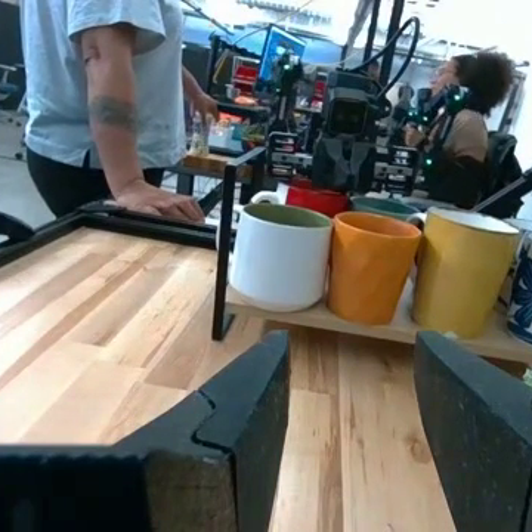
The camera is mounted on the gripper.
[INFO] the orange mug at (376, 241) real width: 3.0 in
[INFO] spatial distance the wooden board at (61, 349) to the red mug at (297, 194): 11.4 in
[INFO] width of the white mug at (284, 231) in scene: 3.8 in
